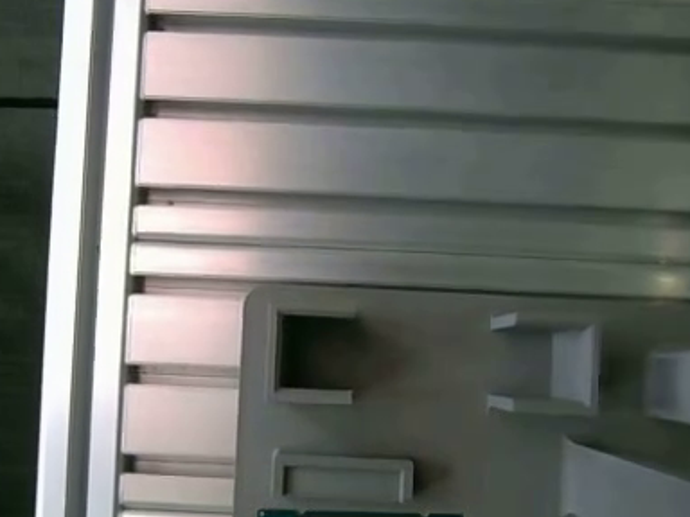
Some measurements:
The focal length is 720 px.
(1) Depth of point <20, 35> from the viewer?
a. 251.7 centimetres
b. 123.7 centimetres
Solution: b
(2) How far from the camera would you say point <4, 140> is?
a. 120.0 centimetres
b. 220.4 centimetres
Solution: a
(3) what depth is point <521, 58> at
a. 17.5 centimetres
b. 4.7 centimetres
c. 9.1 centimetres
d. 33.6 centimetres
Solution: d
